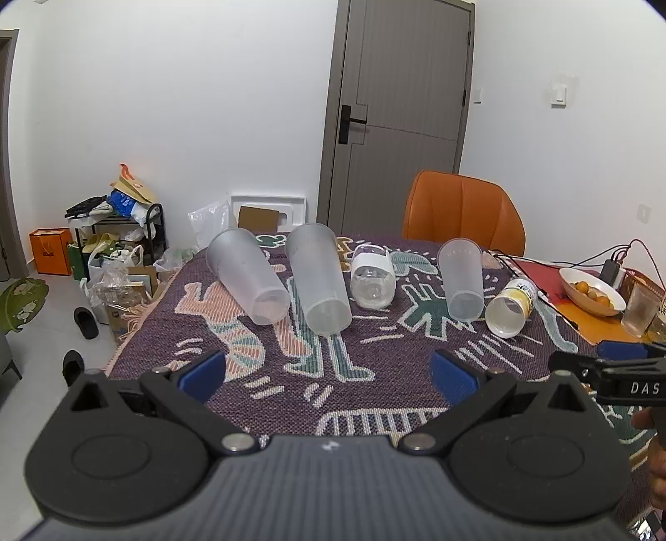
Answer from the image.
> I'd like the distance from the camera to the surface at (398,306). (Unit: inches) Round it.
18 in, roughly.
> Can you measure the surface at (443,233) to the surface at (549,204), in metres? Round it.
I get 0.58 m.
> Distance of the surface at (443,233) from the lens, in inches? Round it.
37 in, roughly.
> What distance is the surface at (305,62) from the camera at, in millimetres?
About 1433 mm from the camera.
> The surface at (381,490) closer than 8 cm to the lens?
yep
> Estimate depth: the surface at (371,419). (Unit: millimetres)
Close to 265 mm.
